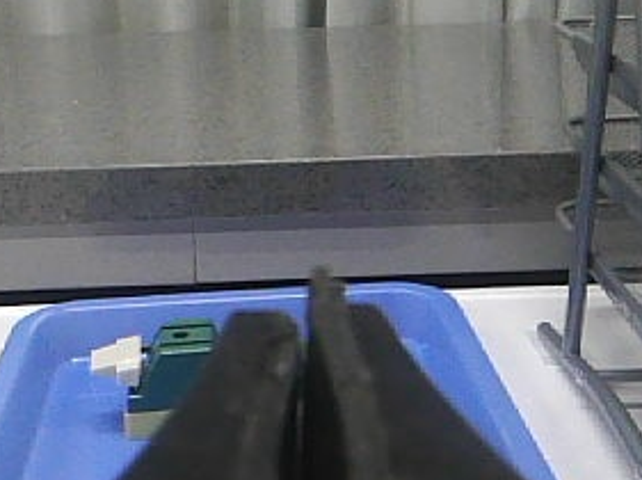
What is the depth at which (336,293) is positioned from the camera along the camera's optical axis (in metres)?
0.122

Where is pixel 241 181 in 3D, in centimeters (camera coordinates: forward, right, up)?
(74.3, -5.3, 3.9)

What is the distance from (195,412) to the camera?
97mm

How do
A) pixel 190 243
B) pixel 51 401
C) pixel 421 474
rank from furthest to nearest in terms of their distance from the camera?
pixel 190 243 → pixel 51 401 → pixel 421 474

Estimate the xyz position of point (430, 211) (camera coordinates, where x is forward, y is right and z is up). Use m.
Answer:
(0.758, 0.074, 0.019)

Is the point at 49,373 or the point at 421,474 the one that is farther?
the point at 49,373

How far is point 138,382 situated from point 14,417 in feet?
0.209

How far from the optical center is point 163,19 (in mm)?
1278

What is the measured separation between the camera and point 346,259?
77.3cm

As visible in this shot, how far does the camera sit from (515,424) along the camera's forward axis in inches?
21.08

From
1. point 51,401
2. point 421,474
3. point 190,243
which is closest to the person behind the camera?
point 421,474

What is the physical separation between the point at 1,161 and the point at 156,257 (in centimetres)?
12.5

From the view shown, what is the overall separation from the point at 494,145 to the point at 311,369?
2.184ft

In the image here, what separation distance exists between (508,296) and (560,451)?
0.199 meters

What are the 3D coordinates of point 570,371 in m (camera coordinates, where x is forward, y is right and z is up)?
(0.630, 0.136, -0.071)

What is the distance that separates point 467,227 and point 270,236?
133 millimetres

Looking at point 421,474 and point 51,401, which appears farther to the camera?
point 51,401

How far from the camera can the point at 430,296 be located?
0.686 m

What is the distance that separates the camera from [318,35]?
122.8cm

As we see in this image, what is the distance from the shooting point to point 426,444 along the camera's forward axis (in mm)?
88

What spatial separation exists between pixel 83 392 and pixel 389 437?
22.44 inches

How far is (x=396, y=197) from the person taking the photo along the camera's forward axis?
0.751 m
